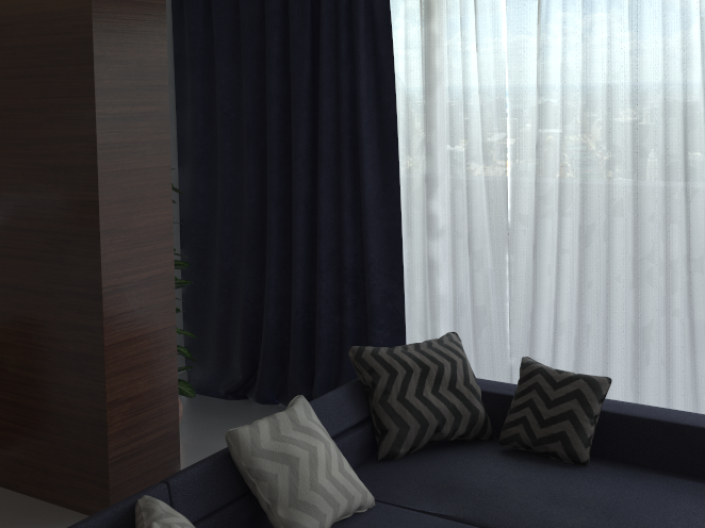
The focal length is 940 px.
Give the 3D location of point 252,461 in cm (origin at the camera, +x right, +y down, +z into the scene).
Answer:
(-34, 67, 333)

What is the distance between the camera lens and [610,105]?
4.48 metres

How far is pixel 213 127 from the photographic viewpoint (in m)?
5.77

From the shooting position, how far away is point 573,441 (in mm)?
3974

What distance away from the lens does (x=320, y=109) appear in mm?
5241

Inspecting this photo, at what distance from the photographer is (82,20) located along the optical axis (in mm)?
3922

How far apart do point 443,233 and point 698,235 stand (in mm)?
1321

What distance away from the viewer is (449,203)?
506 centimetres

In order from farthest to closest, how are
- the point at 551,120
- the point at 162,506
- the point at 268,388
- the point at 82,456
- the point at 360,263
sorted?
the point at 268,388, the point at 360,263, the point at 551,120, the point at 82,456, the point at 162,506

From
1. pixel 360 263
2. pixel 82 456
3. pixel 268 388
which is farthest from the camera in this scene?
pixel 268 388

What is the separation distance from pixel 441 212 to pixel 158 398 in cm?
177

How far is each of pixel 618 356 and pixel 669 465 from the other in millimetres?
818

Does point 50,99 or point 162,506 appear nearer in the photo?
point 162,506

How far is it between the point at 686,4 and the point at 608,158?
0.80 meters

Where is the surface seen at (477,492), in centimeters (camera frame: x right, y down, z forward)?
(47, 86, 372)

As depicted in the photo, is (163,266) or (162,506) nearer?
(162,506)

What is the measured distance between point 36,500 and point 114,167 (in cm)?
163

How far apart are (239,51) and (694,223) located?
2.78 metres

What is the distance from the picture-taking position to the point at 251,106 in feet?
18.1

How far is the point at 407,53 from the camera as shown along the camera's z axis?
5005 mm

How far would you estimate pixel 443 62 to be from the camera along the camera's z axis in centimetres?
496

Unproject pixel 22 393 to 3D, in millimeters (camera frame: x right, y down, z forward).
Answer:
(-1546, 602, 4488)

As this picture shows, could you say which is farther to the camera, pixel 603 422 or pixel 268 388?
pixel 268 388
